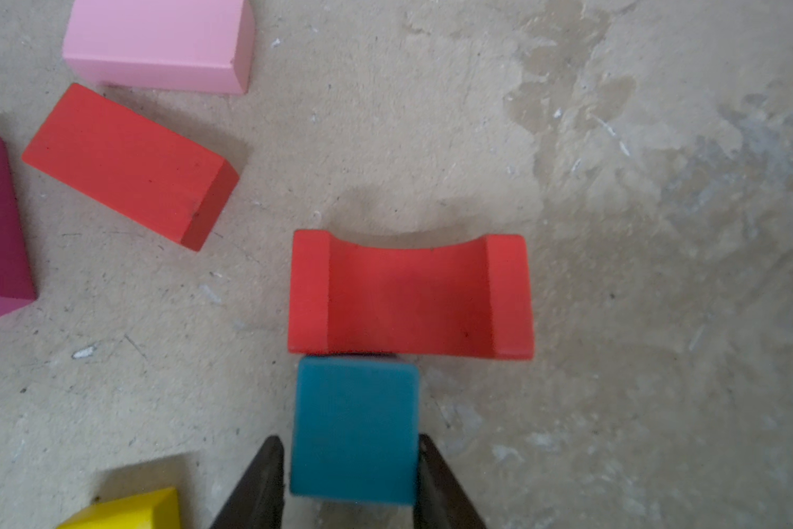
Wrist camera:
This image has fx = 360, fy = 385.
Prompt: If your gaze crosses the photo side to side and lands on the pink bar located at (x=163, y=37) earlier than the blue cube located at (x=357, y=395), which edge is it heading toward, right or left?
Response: right

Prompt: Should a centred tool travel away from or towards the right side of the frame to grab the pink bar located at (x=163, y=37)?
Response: away from

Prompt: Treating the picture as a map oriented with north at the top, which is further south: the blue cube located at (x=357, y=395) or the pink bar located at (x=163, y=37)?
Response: the blue cube

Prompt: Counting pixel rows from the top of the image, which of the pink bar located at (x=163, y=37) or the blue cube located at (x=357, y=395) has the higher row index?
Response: the blue cube

